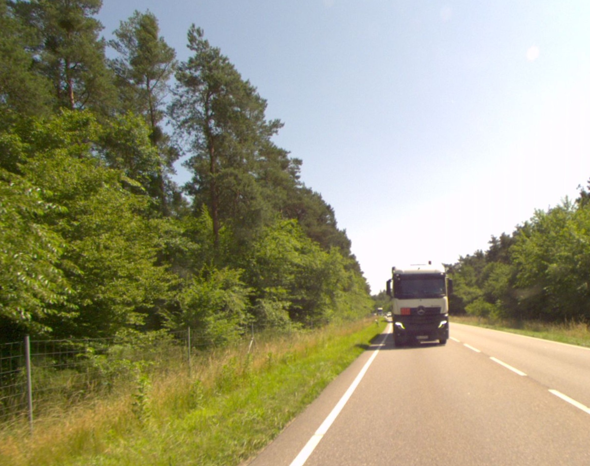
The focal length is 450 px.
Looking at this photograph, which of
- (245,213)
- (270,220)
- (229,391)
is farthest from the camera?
(270,220)

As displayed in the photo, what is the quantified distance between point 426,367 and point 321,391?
4.70 m

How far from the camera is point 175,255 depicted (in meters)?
29.8

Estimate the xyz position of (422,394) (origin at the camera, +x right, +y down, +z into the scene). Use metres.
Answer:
(2.52, 3.17, 8.28)

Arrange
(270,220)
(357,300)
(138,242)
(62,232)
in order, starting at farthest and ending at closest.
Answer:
(357,300), (270,220), (138,242), (62,232)

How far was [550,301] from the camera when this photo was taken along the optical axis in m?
32.7

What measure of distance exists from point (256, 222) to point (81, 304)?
17.4 metres

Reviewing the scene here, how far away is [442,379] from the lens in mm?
9910

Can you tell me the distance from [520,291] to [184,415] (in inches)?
1619

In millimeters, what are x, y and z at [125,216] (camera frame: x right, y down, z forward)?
(-4437, -318, 14316)

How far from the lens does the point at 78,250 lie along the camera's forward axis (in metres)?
12.7

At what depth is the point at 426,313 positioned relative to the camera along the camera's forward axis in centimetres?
1983

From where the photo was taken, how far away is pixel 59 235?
13.7m

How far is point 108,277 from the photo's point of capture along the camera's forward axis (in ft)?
47.2

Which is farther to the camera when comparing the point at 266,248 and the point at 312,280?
the point at 312,280

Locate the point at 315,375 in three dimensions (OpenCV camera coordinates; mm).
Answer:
(520, 3559, 11101)

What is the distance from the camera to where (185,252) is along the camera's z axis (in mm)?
28502

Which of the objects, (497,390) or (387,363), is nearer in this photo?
(497,390)

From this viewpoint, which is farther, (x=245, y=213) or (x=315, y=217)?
(x=315, y=217)

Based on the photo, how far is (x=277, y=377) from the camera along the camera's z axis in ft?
38.0

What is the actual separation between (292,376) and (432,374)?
12.0ft

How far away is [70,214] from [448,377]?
1166 centimetres

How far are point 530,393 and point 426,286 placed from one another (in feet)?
48.1
